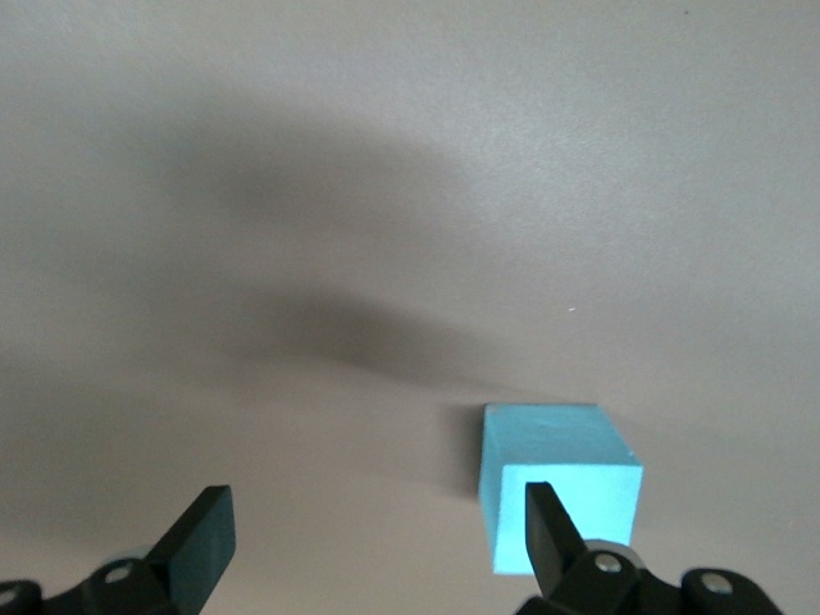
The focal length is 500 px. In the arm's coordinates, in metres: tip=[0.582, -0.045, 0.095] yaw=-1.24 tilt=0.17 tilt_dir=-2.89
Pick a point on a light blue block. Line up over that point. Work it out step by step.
Light blue block: at (568, 447)
Going straight down, the gripper lands at: (392, 371)
Error right in the image: about 0.080 m
Error up in the image: about -0.020 m
Image right, in the arm's axes = (cos(yaw), sin(yaw)) = (cos(-1.24), sin(-1.24)) = (0.325, -0.946)
Image up, in the arm's axes = (-sin(yaw), cos(yaw)) = (0.946, 0.325)
Move = error right * image right + error up * image up = 0.080 * (0.325, -0.946) + (-0.020) * (0.946, 0.325) = (0.007, -0.082) m
Target = tip + move = (0.582, -0.045) + (0.007, -0.082) = (0.589, -0.127) m
Distance to move = sqrt(0.007^2 + (-0.082)^2) = 0.082 m
Lined up before the move (within 0.02 m)? 0.082 >= 0.02, so no
